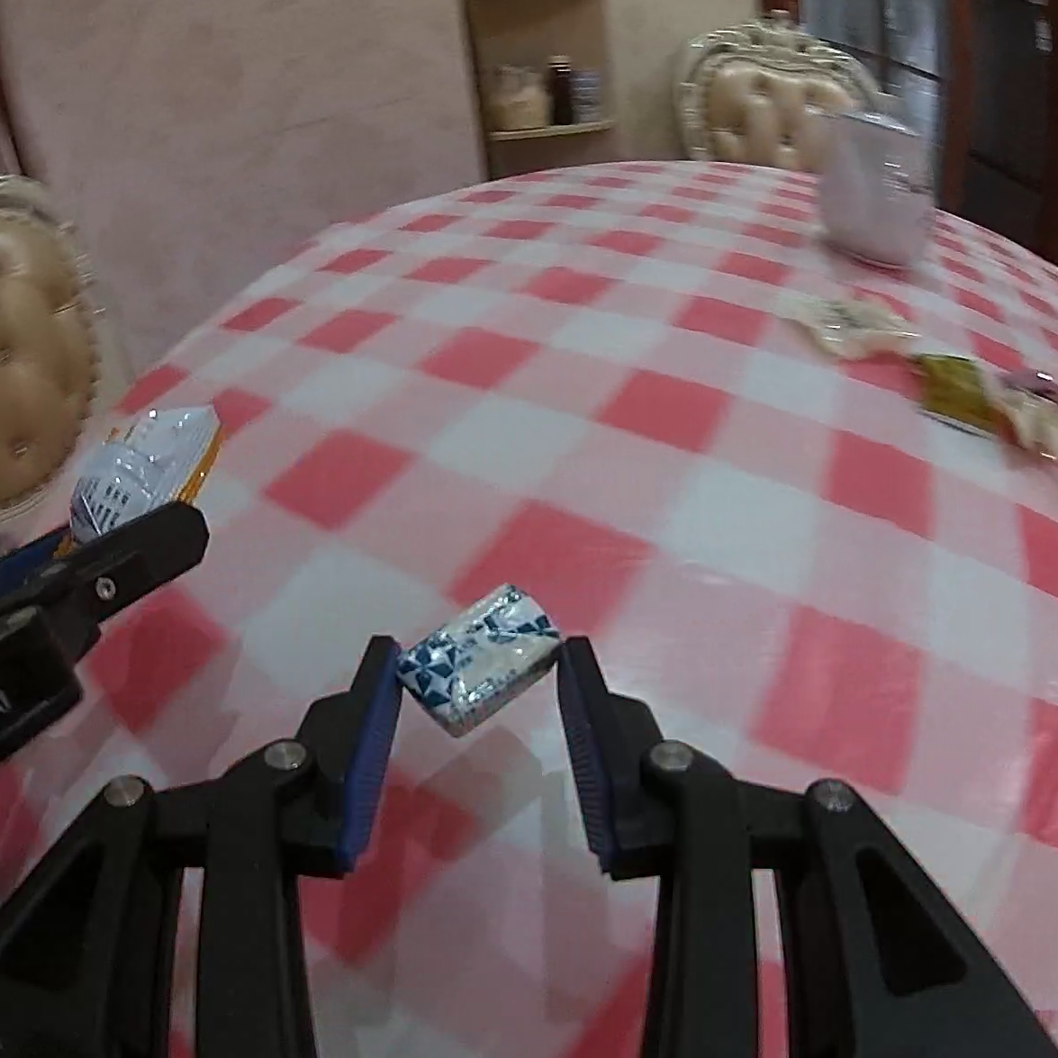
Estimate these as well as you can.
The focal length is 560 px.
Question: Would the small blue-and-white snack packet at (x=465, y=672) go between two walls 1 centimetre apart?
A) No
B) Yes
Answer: A

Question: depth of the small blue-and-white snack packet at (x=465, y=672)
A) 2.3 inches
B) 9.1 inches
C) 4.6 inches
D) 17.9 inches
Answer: C

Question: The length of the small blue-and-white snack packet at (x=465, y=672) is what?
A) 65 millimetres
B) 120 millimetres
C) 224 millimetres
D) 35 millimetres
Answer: D

